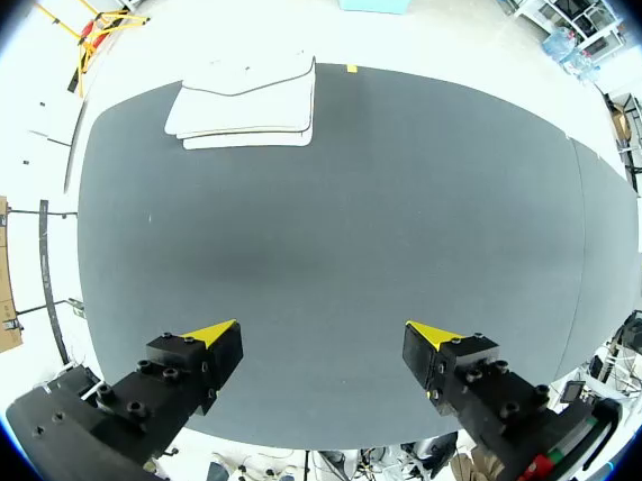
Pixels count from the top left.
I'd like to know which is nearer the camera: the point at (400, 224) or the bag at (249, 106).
bag at (249, 106)

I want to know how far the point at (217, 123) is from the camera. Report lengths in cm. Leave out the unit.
24.7

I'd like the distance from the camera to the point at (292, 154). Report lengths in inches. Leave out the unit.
12.3

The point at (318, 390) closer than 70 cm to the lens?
Yes.

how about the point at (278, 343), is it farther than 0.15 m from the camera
Yes.

